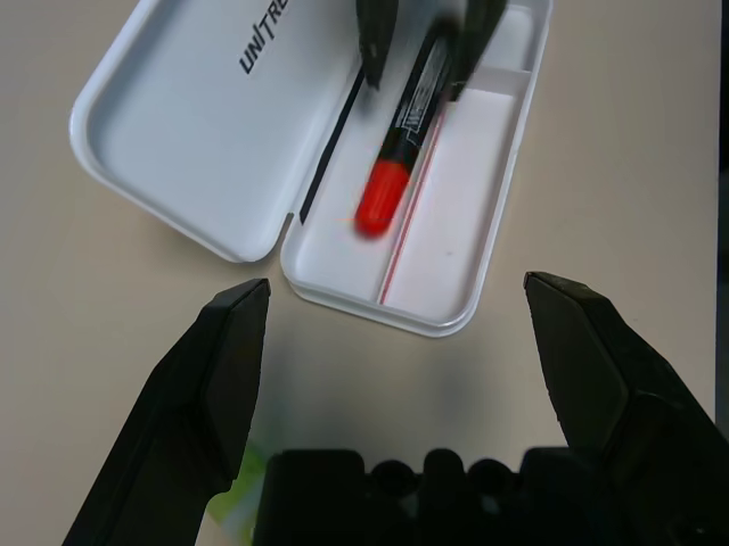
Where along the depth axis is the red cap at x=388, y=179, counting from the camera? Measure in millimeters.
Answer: 200 millimeters
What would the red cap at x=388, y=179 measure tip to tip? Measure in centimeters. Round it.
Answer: 4 centimeters
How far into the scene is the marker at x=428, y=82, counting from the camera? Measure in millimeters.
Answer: 220 millimeters
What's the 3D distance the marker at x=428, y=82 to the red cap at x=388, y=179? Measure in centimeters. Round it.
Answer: 6 centimeters
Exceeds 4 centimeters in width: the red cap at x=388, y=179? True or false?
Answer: false
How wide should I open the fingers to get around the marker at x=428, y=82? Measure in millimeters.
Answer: 17 millimeters
